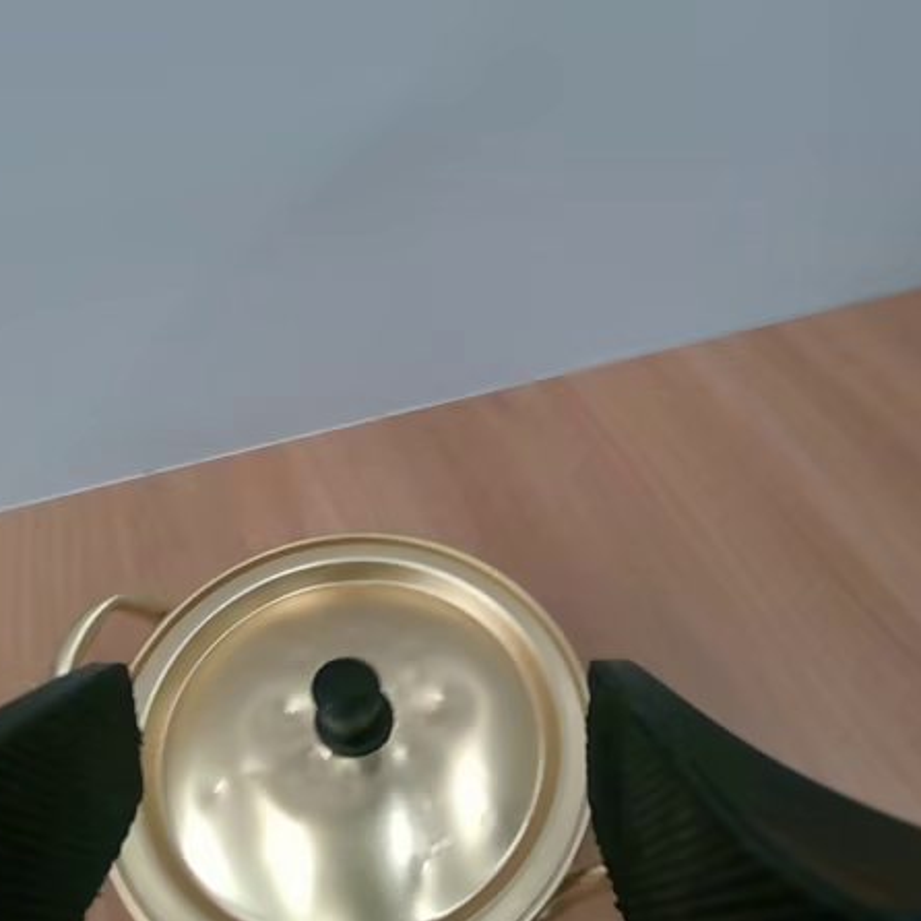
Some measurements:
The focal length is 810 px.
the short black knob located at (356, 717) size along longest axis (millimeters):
34
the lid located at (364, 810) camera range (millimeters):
262
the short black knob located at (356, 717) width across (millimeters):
23
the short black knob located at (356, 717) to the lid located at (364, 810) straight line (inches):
1.2
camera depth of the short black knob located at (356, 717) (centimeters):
26.1
